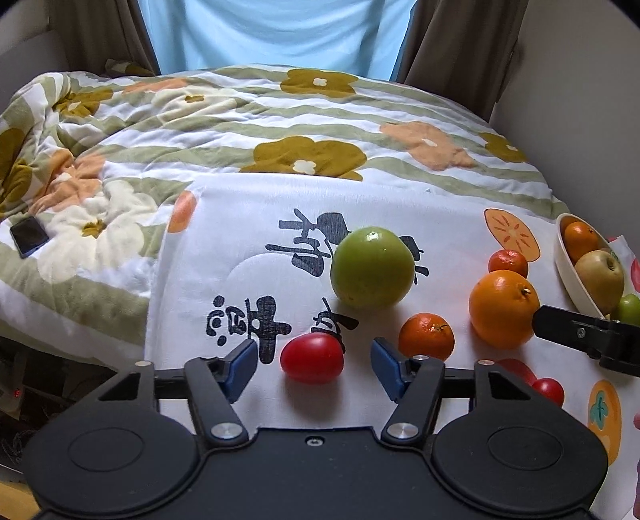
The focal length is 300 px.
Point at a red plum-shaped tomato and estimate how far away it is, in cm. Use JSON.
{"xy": [312, 358], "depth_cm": 15.9}
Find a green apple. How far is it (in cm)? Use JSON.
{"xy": [372, 266], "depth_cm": 17.5}
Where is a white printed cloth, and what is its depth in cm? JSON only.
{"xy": [248, 208], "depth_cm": 24.8}
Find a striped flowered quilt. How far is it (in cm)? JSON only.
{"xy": [240, 120], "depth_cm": 71.6}
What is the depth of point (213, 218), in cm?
23.7
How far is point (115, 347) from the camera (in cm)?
37.6
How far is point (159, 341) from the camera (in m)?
0.166
